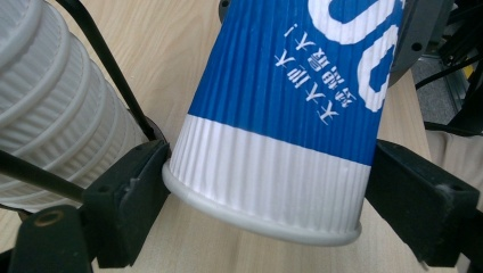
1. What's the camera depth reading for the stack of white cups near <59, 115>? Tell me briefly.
Approximately 93mm.
